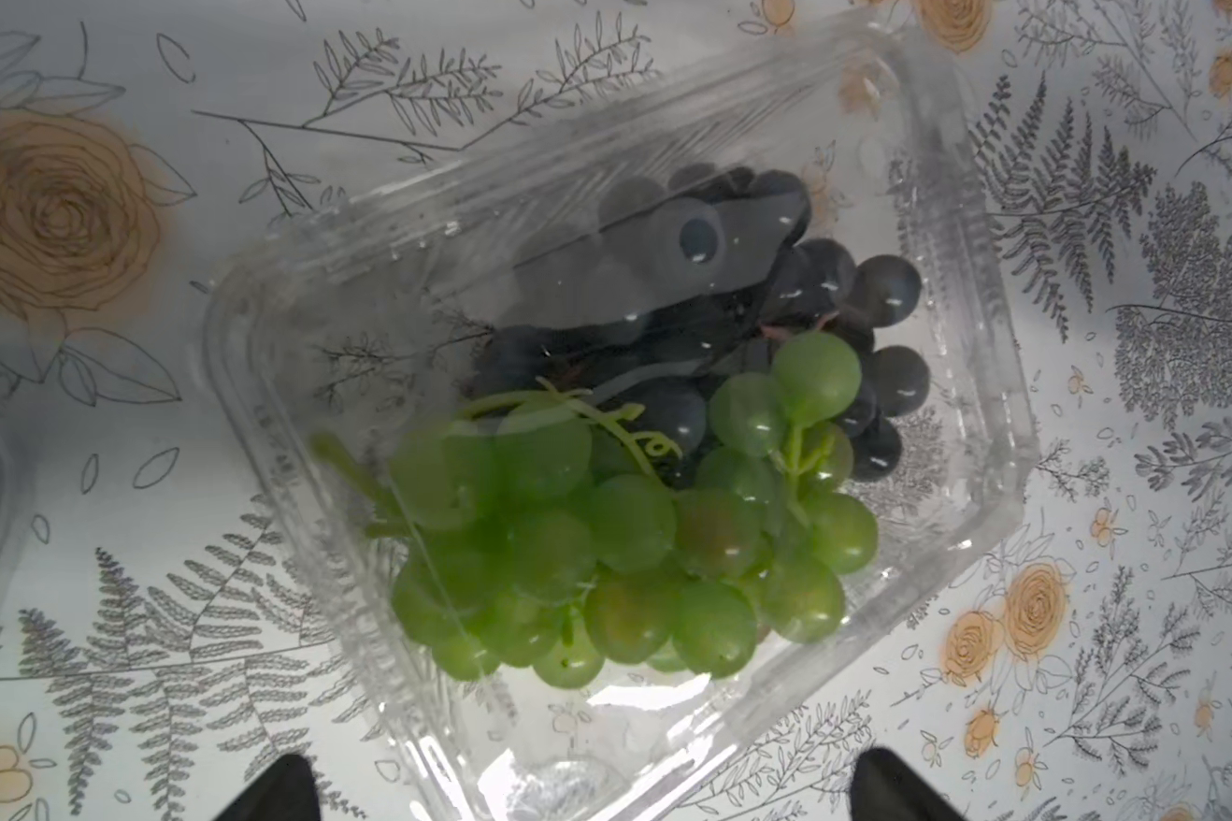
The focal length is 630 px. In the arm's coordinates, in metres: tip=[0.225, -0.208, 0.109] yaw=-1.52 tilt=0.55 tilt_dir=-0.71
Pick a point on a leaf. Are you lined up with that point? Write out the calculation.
Leaf: at (126, 376)
Spot straight below the gripper: (447, 582)
Offset right in the image ≈ -0.075 m
Offset up in the image ≈ 0.056 m
Image right, in the arm's axes = (cos(yaw), sin(yaw)) = (cos(-1.52), sin(-1.52)) = (0.051, -0.999)
Image up, in the arm's axes = (-sin(yaw), cos(yaw)) = (0.999, 0.051)
Move = offset right * image right + offset up * image up = -0.075 * (0.051, -0.999) + 0.056 * (0.999, 0.051) = (0.052, 0.078) m
New position = tip + move = (0.225, -0.208) + (0.052, 0.078) = (0.277, -0.130) m
Length of the move = sqrt(0.052^2 + 0.078^2) = 0.094 m
Lined up (within 0.02 m)? 0.094 >= 0.02, so no
